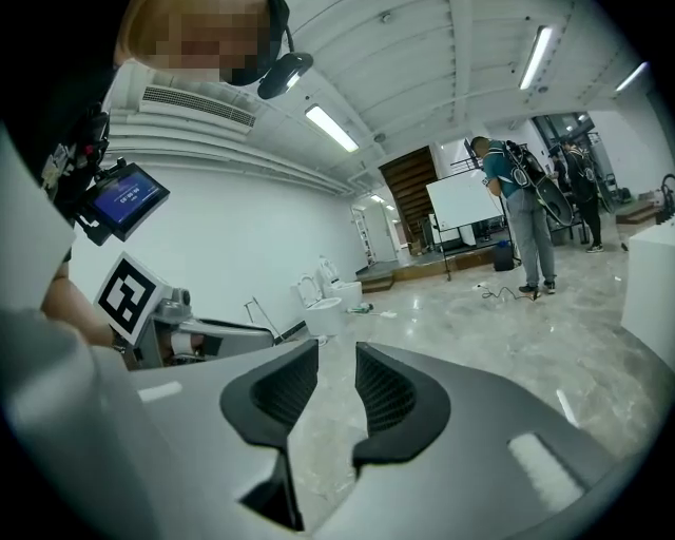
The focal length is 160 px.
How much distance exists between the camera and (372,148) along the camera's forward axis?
2.73m

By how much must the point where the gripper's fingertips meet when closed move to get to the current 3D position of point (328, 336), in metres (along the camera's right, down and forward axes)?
(-0.094, 0.818, 1.698)

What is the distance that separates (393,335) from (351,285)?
119.1 cm

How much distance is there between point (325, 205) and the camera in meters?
3.57

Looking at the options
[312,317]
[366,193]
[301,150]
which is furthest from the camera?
[366,193]

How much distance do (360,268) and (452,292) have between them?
8.681 ft

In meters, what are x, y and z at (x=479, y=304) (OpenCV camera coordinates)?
(1.471, 0.415, 1.299)

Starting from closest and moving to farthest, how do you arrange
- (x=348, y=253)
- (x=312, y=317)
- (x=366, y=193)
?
(x=312, y=317) < (x=348, y=253) < (x=366, y=193)

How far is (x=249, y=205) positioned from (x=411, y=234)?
4563 mm

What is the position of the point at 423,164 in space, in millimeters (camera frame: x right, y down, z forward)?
(2063, -2394, 3163)

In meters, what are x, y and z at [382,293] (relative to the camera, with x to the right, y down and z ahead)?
(0.837, 0.545, 2.851)

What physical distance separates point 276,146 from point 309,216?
1388mm

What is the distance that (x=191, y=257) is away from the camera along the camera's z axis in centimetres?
132.3

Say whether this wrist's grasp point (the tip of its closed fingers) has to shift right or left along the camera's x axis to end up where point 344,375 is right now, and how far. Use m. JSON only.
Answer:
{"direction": "right", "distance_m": 0.064}

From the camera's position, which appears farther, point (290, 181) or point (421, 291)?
point (290, 181)

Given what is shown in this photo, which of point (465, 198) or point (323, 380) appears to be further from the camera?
point (465, 198)

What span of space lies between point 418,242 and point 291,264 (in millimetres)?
3440

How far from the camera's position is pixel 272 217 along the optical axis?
2.31 meters

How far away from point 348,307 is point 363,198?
12.638 ft

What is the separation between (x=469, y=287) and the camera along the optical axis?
68.76 inches

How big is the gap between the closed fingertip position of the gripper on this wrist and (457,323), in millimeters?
1620

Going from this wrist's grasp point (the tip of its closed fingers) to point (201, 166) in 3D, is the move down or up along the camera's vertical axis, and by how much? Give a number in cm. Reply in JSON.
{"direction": "up", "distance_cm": 124.7}

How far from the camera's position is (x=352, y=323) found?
199.6 cm

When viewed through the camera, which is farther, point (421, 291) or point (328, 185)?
point (328, 185)

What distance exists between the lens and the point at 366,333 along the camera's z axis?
1.63 meters

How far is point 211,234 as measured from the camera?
154.0 cm

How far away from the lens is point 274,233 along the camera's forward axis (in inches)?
90.34
